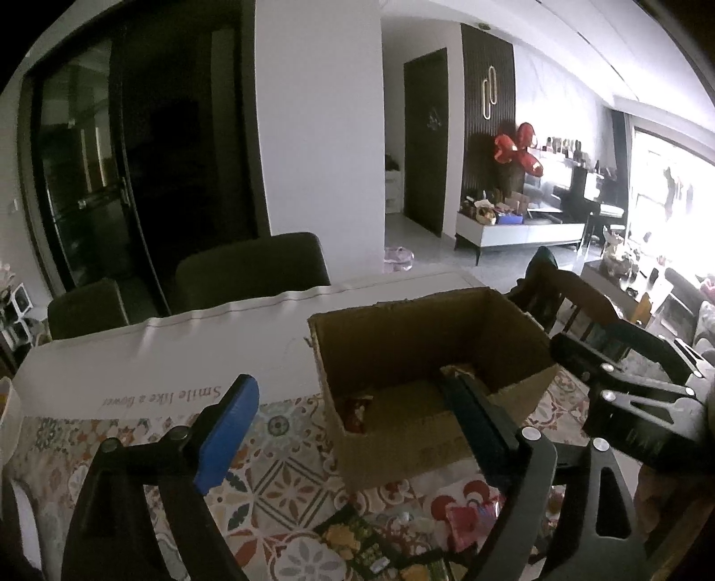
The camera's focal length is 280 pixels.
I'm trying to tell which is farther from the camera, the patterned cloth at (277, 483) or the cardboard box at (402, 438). the patterned cloth
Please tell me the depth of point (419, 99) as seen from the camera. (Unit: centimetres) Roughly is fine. about 245 cm
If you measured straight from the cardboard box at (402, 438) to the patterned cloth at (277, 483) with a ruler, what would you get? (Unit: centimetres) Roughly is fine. about 19 cm
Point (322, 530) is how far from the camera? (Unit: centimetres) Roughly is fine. about 22 cm
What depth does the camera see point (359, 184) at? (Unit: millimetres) about 1280 mm
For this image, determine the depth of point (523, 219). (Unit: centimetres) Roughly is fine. about 225 cm
